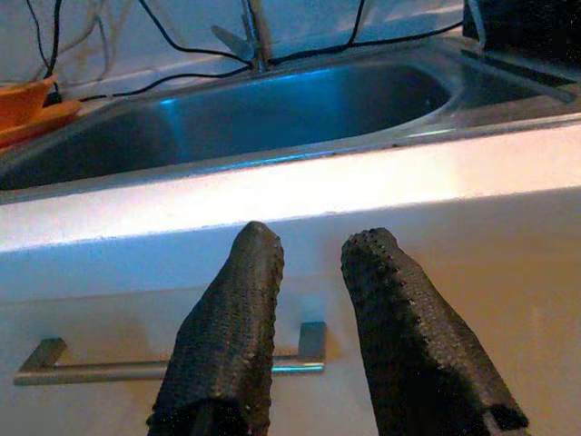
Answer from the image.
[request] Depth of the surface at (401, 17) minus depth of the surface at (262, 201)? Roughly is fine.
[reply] 37 centimetres.
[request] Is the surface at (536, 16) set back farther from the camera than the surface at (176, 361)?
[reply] Yes.
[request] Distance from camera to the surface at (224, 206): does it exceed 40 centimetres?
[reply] No.
